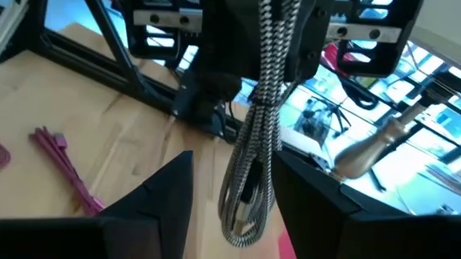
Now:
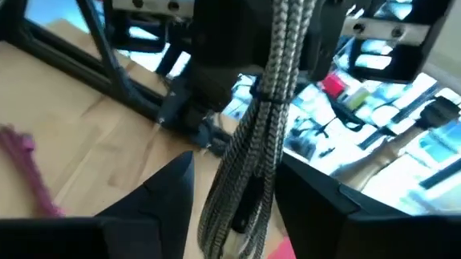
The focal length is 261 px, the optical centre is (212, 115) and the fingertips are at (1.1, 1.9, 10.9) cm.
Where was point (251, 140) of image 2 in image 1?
[251, 136]
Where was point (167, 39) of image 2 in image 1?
[179, 46]
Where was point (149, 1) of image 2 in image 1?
[164, 17]
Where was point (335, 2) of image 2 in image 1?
[318, 14]
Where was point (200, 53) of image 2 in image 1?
[208, 60]
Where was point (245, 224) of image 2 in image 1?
[251, 195]
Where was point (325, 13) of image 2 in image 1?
[310, 24]
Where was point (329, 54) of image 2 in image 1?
[317, 55]
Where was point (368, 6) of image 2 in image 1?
[349, 12]
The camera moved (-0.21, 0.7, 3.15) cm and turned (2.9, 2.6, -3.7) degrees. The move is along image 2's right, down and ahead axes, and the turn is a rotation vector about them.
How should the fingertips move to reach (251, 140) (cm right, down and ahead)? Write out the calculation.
In image 1: (251, 136)
Lens distortion: small
With the camera's turn undone = (251, 136) rotated by (-2.9, -2.6, 3.7) degrees = (237, 151)
Shift in x = 237 − 251 = -14 px
Pixels from centre = 237 − 212 = 25 px
Depth = (focal length × move right − pixels from centre × move ahead) ÷ shift = (261 × (-0.21) − 25 × 3.15) ÷ (-14) = (-54.81 − 78.75) ÷ (-14) = -133.56 ÷ (-14) = 9.5 cm
Right of the camera = (x − centre x) × depth ÷ focal length = (251 − 212) × 9.5 ÷ 261 = 1.4 cm
Down from the camera = (y − centre y) × depth ÷ focal length = (140 − 115) × 9.5 ÷ 261 = 0.9 cm
From the fingertips = (right, down, depth) − fingertips = (1.4, 0.9, 9.5) − (1.1, 1.9, 10.9) = (0.3, -1.0, -1.4) cm
Between the fingers? maybe
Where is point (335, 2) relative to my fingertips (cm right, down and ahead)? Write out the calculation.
In image 1: (318, 14)
Lens distortion: small
With the camera's turn undone = (318, 14) rotated by (-2.9, -2.6, 3.7) degrees = (308, 37)
Shift in y = 37 − 2 = 35 px
Pixels from centre = 37 − 115 = -78 px
Depth = (focal length × move down − pixels from centre × move ahead) ÷ shift = (261 × 0.7 − (-78) × 3.15) ÷ 35 = (182.7 − (-245.7)) ÷ 35 = 428.4 ÷ 35 = 12.2 cm
Right of the camera = (x − centre x) × depth ÷ focal length = (335 − 212) × 12.2 ÷ 261 = 5.7 cm
Down from the camera = (y − centre y) × depth ÷ focal length = (2 − 115) × 12.2 ÷ 261 = -5.3 cm
From the fingertips = (right, down, depth) − fingertips = (5.7, -5.3, 12.2) − (1.1, 1.9, 10.9) = (4.6, -7.2, 1.3) cm
Between the fingers? no
